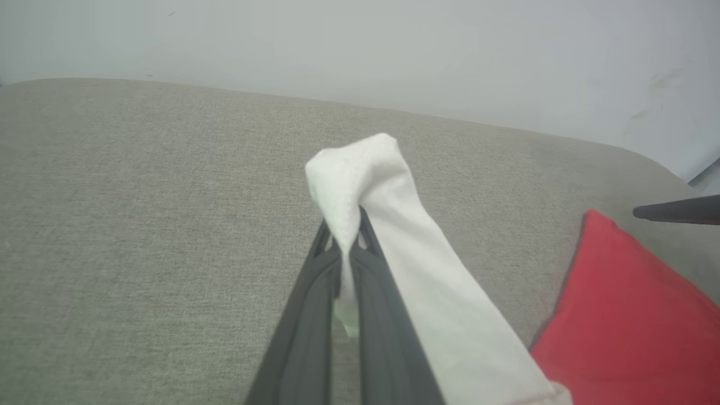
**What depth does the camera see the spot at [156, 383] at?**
0.131 m.

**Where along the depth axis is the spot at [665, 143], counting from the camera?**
0.749 m.

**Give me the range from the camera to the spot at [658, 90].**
0.626 m.

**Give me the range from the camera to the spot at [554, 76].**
0.577 m.

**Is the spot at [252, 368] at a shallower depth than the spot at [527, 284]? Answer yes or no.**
Yes.

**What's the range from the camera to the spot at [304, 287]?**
0.069 m.

